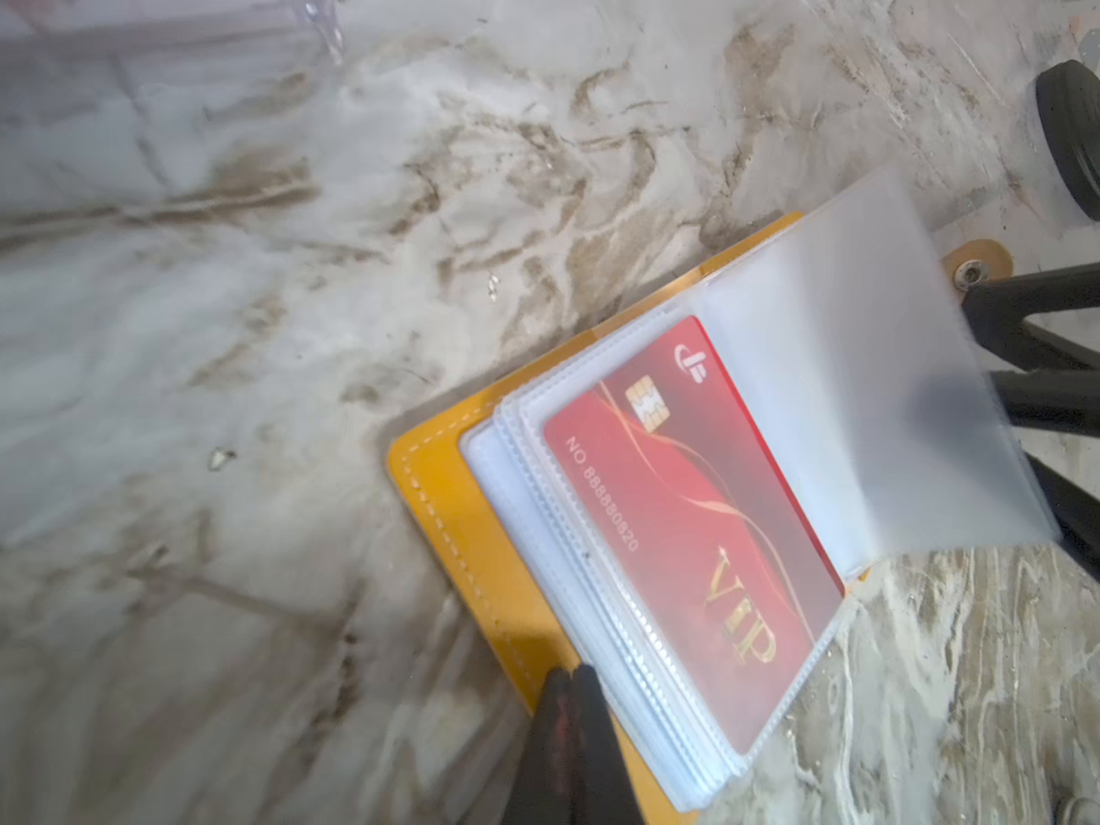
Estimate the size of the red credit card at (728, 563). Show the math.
Real size: about 8.3 cm
Edge pixels: (616, 369), (794, 678)
Size in pixels = sqrt((794 - 616)^2 + (678 - 369)^2) = 357 px
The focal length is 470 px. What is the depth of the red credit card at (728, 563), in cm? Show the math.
Distance = focal length * real size / size in pixels = 470 * 8.3 / 357 = 10.9 cm
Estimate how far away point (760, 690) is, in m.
0.11
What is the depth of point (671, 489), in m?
0.11
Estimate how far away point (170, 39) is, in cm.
8.5
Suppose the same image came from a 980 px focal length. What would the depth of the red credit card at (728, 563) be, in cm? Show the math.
Distance = focal length * real size / size in pixels = 980 * 8.3 / 357 = 22.8 cm
